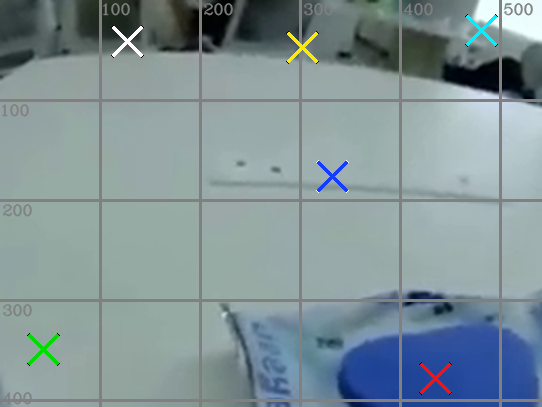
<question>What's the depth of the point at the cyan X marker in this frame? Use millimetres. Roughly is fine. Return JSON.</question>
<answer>{"answer_mm": 3303}</answer>
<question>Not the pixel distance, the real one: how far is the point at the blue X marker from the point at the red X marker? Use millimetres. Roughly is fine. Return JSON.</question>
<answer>{"answer_mm": 247}</answer>
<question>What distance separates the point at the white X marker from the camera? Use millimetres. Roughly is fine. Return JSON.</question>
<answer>{"answer_mm": 2031}</answer>
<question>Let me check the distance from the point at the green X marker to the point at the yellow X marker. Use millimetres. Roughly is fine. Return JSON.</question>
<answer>{"answer_mm": 2198}</answer>
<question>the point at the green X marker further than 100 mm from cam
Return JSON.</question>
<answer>{"answer": true}</answer>
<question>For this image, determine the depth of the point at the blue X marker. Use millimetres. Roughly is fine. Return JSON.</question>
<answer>{"answer_mm": 411}</answer>
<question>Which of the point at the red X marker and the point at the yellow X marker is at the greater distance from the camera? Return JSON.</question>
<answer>{"answer": "point at the yellow X marker"}</answer>
